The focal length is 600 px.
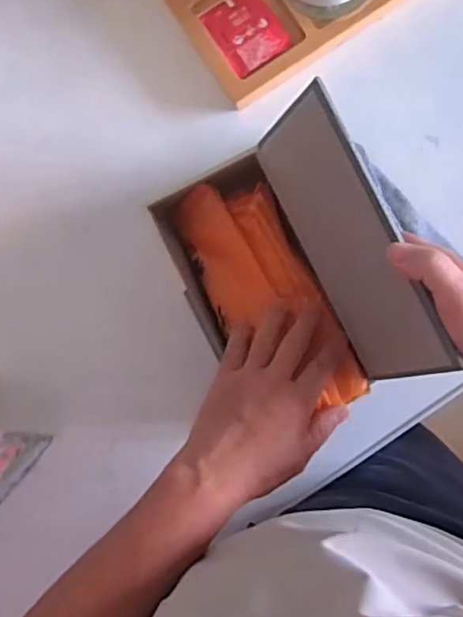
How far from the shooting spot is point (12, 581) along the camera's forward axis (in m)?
0.70

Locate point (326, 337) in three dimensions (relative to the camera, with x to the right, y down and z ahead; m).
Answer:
(0.088, 0.025, 0.545)

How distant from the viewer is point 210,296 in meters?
0.59

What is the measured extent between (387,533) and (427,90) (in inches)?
17.07

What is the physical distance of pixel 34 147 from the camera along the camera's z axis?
648 mm

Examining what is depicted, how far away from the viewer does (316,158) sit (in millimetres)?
492

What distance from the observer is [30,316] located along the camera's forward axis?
659mm

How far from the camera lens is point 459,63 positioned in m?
0.58

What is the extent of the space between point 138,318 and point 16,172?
0.20 metres

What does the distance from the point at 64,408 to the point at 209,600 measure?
328mm

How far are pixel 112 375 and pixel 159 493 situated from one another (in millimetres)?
209

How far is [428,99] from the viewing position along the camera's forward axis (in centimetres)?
59.1

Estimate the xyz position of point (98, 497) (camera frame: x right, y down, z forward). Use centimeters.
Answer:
(-12.9, 18.7, 65.6)

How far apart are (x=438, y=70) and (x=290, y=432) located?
1.290 feet

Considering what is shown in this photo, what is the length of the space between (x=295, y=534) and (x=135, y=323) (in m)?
0.32

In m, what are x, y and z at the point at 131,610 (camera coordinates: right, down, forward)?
(-0.059, 0.188, 0.413)

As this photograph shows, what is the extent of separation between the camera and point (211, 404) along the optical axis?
50.9 centimetres

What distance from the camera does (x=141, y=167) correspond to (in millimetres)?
636
